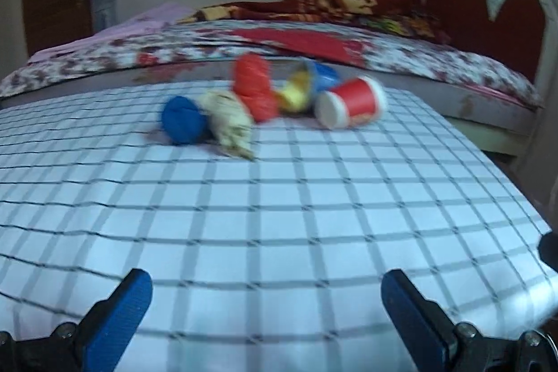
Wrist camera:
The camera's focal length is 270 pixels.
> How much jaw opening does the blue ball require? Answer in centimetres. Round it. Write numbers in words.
Five centimetres
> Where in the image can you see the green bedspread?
Green bedspread not found
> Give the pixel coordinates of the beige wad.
(229, 123)
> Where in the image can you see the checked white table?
(272, 224)
